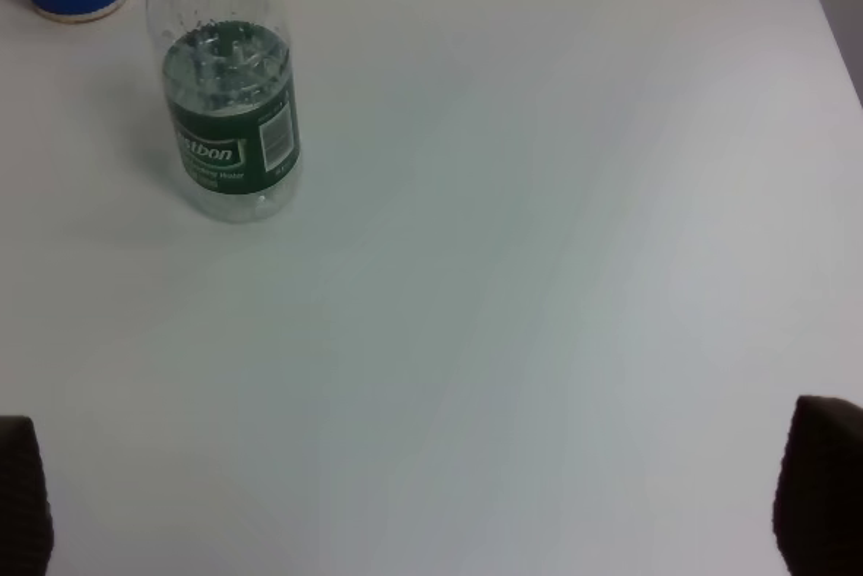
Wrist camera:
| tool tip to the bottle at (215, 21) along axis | 0.27m. |
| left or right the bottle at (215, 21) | Left. |
